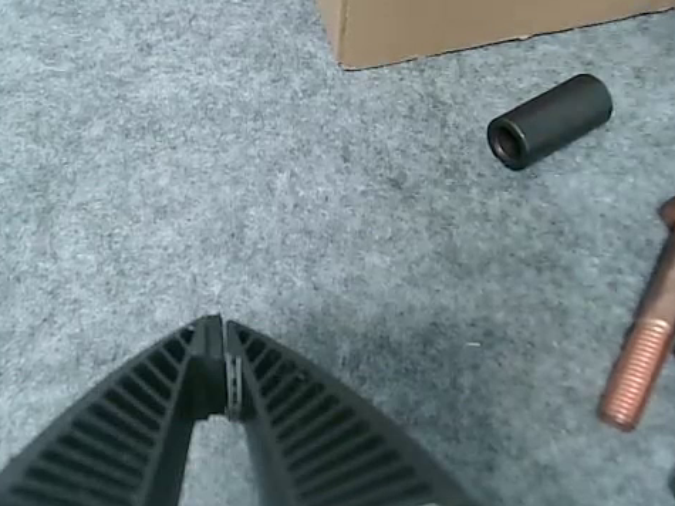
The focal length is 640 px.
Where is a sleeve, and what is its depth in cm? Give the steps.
Pixel: (549, 120)
Endpoints: (537, 97), (564, 147)
Size in the image = sqrt((564 - 537)^2 + (147 - 97)^2) = 57 px
True size ≈ 1.7 cm
Distance = focal length * true size / size in the image = 640 * 1.7 / 57 = 19.1 cm
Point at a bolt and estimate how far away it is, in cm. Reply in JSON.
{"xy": [661, 311], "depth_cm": 17.1}
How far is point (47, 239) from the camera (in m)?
0.203
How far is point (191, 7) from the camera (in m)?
0.247
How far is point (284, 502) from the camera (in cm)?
8.5
